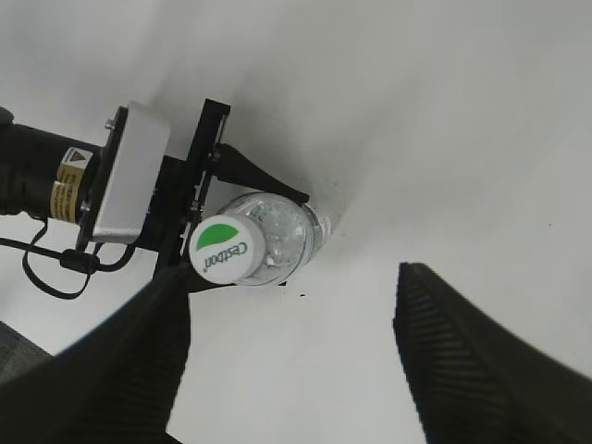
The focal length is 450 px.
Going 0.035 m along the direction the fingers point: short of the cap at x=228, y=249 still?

yep

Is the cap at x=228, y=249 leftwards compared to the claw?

yep

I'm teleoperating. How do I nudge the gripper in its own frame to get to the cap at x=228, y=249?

left 0.028 m / down 0.029 m / forward 0.078 m

